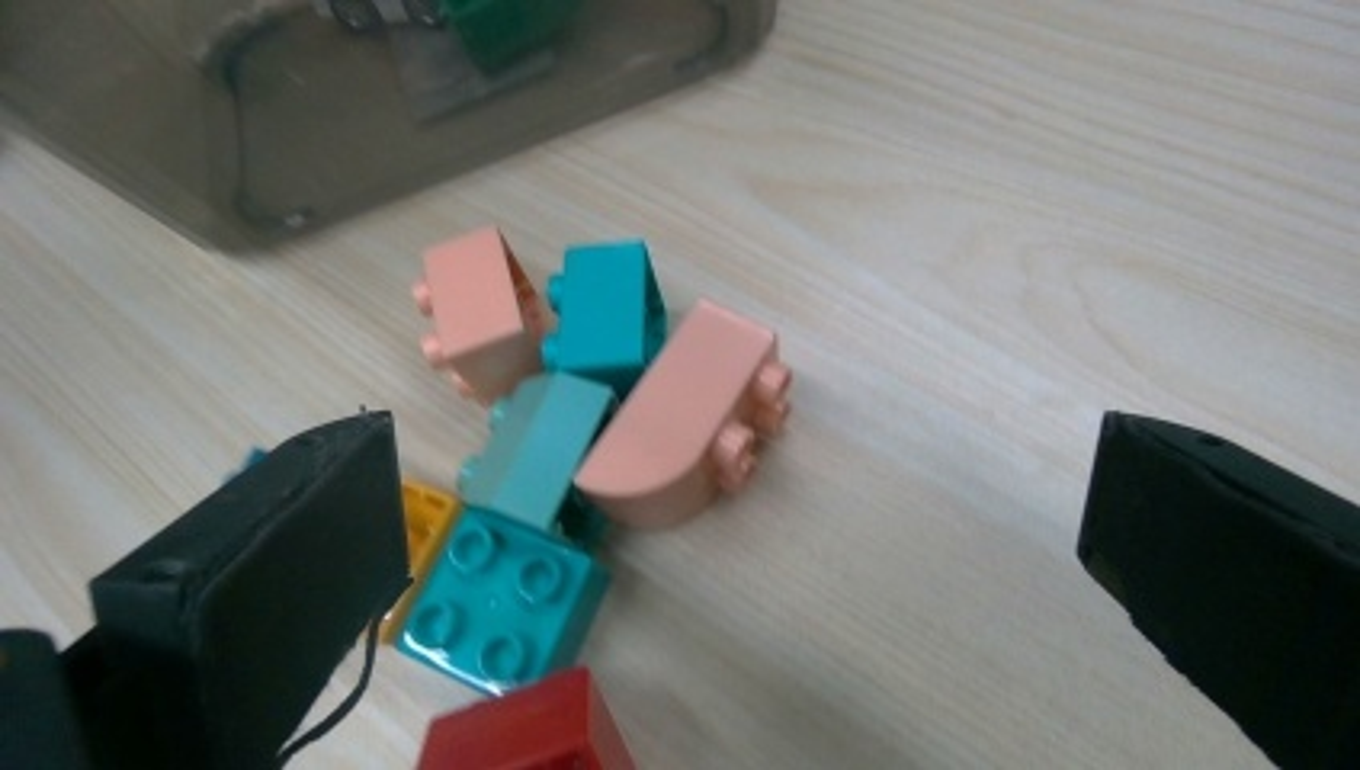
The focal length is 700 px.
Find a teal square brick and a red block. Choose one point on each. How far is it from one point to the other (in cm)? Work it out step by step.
Teal square brick: at (508, 604), depth ≈ 14.0 cm
Red block: at (546, 729), depth ≈ 11.8 cm
Difference in the image plane ≈ 1.9 cm
Depth difference = 14.0 − 11.8 = 2.2 cm
Total distance = √(difference in the image plane² + depth difference²) = √(1.9² + 2.2²) = 2.9 cm
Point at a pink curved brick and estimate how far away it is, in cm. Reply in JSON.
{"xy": [671, 453], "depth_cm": 13.6}
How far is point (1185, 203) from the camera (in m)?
0.180
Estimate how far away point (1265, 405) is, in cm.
15.5
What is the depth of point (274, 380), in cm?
19.5
